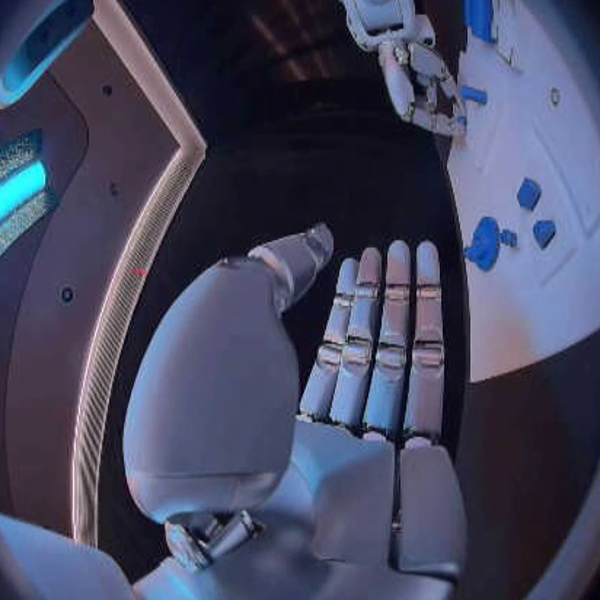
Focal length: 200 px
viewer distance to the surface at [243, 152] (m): 1.200
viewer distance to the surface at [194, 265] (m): 1.003
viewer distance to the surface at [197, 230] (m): 1.107
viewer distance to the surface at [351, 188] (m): 0.748
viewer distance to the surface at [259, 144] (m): 1.144
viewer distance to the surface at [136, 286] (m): 1.160
